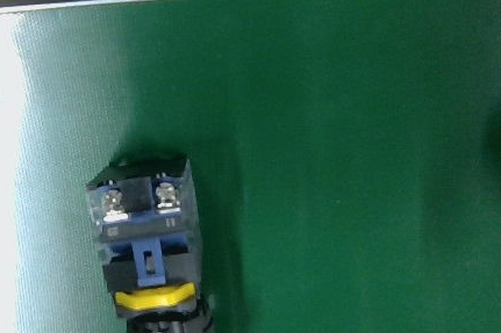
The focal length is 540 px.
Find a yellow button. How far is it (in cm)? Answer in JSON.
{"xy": [142, 299], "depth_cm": 16.3}
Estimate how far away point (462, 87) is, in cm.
17.4
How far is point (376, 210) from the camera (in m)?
0.19
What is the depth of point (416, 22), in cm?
16.9
